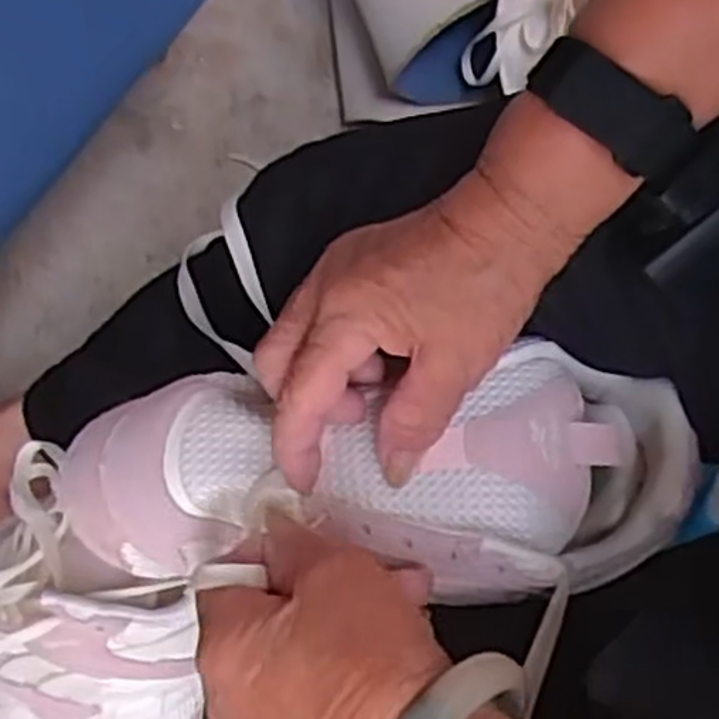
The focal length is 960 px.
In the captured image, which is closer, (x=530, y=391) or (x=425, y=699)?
(x=425, y=699)

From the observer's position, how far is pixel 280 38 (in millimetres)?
854

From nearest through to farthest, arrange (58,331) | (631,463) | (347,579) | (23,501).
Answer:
(347,579) → (631,463) → (23,501) → (58,331)

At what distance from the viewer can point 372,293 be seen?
31.8 centimetres

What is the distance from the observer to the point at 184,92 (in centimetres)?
84.4

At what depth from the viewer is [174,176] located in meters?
0.818

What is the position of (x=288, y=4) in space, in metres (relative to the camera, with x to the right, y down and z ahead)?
(-0.066, -0.323, 0.857)

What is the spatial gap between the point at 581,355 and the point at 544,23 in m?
0.473

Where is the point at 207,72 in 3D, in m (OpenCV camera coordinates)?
(-0.136, -0.256, 0.849)

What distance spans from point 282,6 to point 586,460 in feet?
2.066

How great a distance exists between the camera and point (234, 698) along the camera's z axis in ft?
0.995

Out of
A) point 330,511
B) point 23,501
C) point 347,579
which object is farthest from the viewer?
point 23,501

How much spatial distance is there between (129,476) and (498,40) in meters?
0.537

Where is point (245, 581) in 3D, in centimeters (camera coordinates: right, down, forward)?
(-3.8, 7.3, 33.2)

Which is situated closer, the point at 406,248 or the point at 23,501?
the point at 406,248

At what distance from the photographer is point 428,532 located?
351 millimetres

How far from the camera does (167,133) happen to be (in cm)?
82.2

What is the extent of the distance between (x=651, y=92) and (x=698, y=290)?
7.5 centimetres

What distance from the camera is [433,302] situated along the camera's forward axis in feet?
1.044

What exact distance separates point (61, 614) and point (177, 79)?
51.5 centimetres

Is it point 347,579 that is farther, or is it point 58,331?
point 58,331

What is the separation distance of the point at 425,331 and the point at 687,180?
0.327 feet

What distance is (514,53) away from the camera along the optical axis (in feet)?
2.530
